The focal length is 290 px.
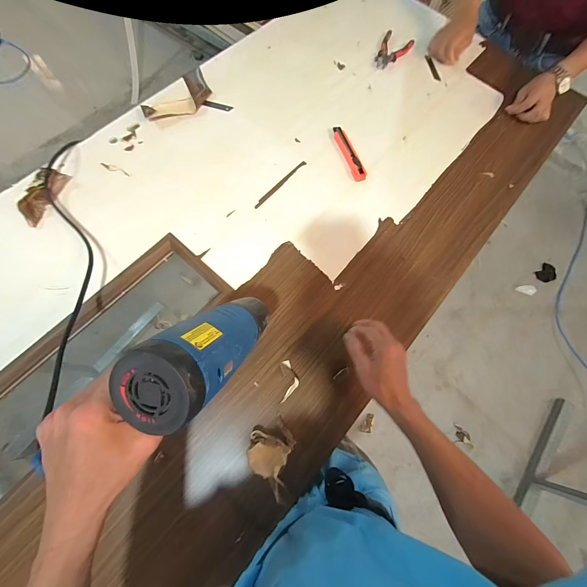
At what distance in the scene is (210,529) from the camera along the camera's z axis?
441 mm

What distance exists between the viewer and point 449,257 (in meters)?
0.61

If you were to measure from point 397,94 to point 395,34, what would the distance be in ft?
0.82

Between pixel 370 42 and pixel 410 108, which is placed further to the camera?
pixel 370 42

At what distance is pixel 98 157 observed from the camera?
64.9 cm

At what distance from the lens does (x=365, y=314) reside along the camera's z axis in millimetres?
561

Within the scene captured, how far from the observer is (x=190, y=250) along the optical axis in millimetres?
581

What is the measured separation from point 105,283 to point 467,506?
26.24 inches

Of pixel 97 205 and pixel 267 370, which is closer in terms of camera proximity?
pixel 267 370

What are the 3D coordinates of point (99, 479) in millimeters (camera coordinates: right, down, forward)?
(-149, 143, 219)

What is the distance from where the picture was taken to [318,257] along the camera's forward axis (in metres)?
0.59

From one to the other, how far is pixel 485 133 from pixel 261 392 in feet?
2.79

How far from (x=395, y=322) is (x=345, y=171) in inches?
14.51

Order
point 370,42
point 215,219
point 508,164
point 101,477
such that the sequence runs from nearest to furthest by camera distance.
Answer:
point 101,477, point 215,219, point 508,164, point 370,42

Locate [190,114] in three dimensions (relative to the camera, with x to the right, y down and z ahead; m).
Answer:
(-0.253, -0.439, 0.699)

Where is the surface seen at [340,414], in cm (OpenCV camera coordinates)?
(8.2, 21.0, 49.7)

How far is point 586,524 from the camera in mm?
1259

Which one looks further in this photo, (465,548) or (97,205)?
(97,205)

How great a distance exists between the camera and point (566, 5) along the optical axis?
0.79 meters

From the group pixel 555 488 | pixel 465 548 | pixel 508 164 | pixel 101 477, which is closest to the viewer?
pixel 101 477

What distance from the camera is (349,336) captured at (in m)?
0.45

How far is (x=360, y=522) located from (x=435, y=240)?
0.54 metres

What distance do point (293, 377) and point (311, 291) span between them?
0.17 m
